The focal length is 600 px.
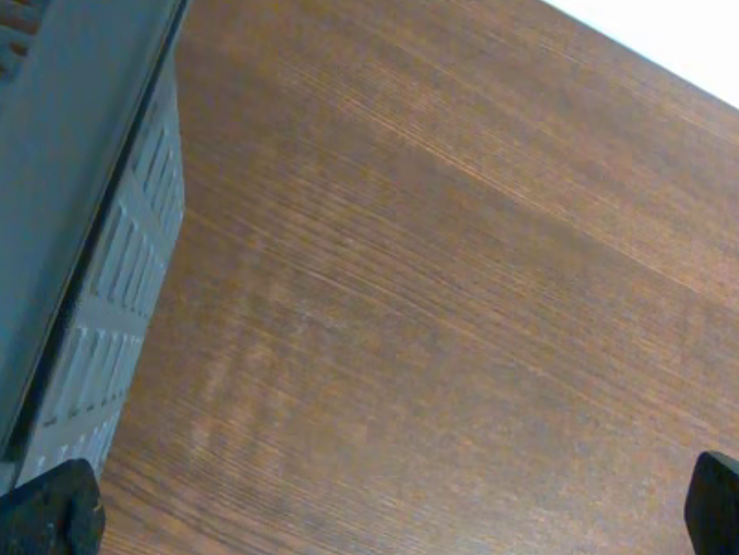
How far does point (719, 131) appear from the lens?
43.5cm

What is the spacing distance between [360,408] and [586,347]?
0.515 ft

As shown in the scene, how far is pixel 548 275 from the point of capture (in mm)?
397

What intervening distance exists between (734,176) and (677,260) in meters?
0.09

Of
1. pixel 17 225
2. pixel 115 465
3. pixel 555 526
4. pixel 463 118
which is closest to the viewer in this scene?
pixel 17 225

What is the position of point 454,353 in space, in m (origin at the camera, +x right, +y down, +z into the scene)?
(0.055, 0.048, 0.380)

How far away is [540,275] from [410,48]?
17.8 cm

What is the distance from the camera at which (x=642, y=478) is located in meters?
0.39

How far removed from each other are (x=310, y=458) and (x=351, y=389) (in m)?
0.05

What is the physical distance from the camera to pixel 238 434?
0.35m

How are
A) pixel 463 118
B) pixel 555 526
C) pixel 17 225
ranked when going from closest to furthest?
1. pixel 17 225
2. pixel 555 526
3. pixel 463 118

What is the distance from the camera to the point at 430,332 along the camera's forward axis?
14.95 inches

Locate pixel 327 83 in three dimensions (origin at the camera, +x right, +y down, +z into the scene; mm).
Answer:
(-27, -127, 396)

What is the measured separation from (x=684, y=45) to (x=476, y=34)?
5.90 inches

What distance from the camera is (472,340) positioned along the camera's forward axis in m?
0.38

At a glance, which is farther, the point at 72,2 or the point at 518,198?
the point at 518,198

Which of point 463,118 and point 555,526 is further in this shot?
point 463,118

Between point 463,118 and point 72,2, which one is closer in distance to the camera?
point 72,2

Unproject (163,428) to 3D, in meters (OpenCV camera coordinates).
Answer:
(-0.118, 0.087, 0.349)

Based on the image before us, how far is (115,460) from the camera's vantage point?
342 mm

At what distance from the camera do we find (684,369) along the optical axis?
1.317 ft

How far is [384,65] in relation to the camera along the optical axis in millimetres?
404

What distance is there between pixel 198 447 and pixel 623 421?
271 millimetres
